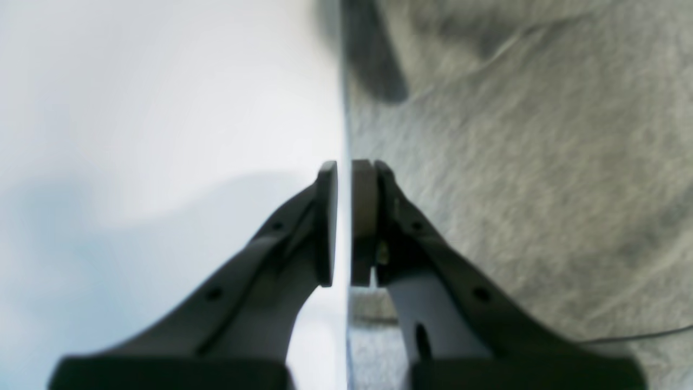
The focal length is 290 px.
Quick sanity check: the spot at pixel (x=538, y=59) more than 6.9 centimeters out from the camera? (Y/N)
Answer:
Y
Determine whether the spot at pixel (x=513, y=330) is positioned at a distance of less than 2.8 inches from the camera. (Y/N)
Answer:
Y
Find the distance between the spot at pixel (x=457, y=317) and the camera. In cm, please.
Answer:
about 6 centimeters
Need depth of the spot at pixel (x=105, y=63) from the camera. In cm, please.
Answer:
about 16 centimeters
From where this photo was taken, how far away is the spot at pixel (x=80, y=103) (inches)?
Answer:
about 7 inches
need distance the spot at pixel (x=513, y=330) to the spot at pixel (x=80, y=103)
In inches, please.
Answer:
about 9 inches
